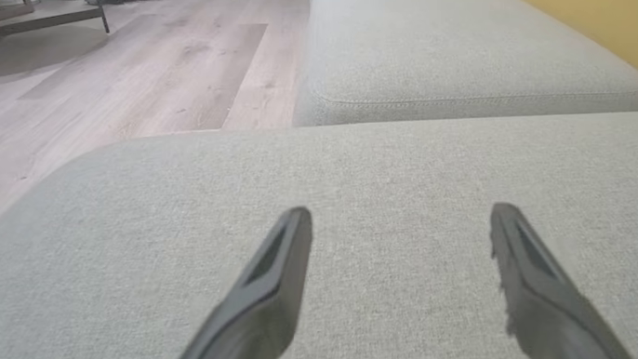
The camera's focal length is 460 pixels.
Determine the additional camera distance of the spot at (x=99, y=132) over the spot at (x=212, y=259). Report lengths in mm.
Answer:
Approximately 1088 mm
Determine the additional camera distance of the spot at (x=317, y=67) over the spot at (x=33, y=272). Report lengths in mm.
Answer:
Approximately 407 mm
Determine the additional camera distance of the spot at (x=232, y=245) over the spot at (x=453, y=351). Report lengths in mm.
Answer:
Approximately 93 mm
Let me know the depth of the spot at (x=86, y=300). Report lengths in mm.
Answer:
Approximately 296 mm
